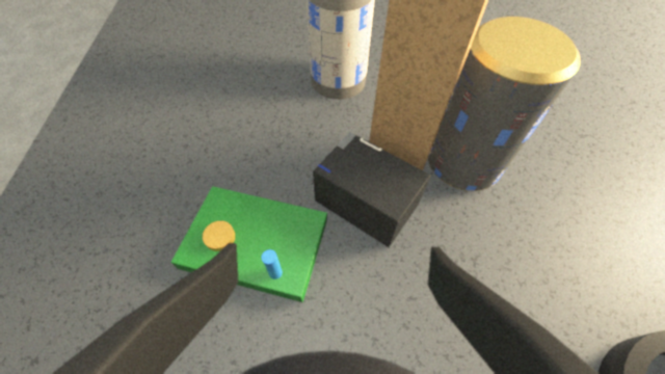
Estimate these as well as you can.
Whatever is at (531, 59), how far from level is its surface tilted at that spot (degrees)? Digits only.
0
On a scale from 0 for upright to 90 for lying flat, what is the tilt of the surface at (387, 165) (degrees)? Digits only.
90
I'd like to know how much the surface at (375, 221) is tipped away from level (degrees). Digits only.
90
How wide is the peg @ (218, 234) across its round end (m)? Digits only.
0.02
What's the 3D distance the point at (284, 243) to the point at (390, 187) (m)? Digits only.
0.09
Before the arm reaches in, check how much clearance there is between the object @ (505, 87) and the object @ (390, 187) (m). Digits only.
0.03
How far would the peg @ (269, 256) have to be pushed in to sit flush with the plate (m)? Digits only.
0.03
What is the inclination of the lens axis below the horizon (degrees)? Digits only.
56
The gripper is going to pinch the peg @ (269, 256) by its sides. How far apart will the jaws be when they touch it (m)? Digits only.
0.01
